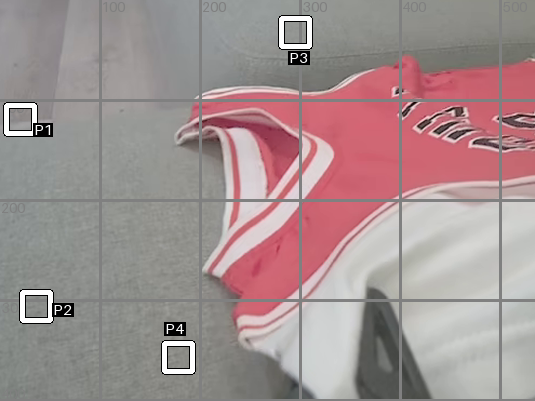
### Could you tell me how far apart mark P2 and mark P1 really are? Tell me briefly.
Roughly 1094 millimetres in a straight line.

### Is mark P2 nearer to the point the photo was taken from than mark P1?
Yes.

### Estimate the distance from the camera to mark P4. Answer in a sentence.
Its depth is about 207 millimetres.

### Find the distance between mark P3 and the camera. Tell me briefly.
About 631 millimetres from the camera.

